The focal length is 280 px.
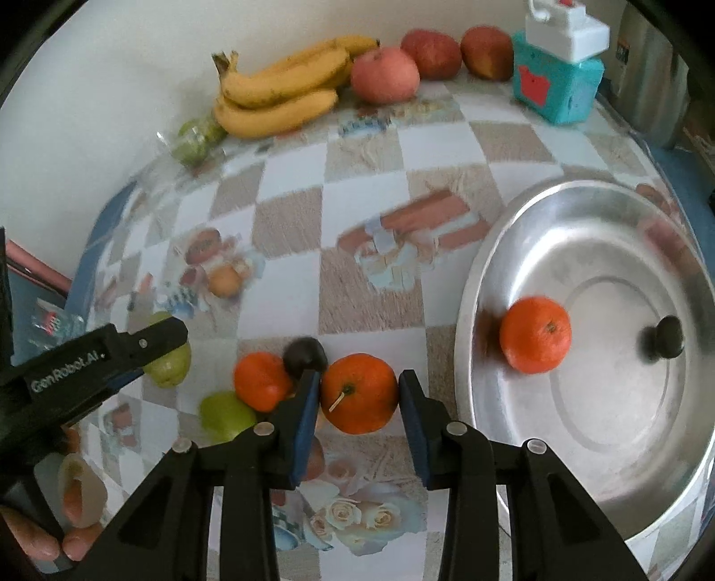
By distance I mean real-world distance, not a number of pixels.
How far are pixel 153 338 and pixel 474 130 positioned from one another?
279mm

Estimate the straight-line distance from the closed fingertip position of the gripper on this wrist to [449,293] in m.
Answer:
0.073

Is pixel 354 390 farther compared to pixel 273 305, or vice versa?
pixel 273 305

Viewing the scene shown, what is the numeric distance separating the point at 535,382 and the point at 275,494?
0.169m

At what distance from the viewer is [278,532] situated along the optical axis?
0.129 meters

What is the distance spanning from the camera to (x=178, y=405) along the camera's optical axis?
18.3cm

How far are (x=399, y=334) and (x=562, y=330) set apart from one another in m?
0.089

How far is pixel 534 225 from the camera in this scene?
0.130m

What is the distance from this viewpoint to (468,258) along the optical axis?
0.509 ft

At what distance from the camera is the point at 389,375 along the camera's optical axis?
0.115 metres

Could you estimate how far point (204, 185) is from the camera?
0.267m

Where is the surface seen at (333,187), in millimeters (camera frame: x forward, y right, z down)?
(201, -18, -94)

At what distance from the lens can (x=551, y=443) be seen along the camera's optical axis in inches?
4.24

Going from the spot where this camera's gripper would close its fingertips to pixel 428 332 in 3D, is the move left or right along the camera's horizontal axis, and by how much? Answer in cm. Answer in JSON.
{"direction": "right", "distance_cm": 3.9}

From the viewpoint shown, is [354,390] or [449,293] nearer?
[354,390]

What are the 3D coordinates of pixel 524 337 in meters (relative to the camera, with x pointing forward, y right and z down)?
(0.107, 0.076, 0.014)

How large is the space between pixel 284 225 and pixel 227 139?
23.5 centimetres

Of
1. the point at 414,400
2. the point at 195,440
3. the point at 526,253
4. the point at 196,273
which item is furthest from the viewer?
the point at 196,273

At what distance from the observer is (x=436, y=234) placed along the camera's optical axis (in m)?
0.165

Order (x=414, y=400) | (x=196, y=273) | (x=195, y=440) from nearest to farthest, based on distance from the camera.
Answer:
1. (x=414, y=400)
2. (x=195, y=440)
3. (x=196, y=273)

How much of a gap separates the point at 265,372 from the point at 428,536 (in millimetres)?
133

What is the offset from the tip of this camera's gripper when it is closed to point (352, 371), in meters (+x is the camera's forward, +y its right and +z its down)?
(-0.016, -0.003, -0.009)

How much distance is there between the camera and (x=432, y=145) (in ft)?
0.623

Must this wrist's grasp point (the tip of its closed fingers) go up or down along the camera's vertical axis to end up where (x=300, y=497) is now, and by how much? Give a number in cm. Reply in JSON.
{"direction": "down", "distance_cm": 7.9}

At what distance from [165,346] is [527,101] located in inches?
14.47

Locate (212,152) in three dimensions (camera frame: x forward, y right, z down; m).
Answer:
(0.303, -0.203, -0.219)
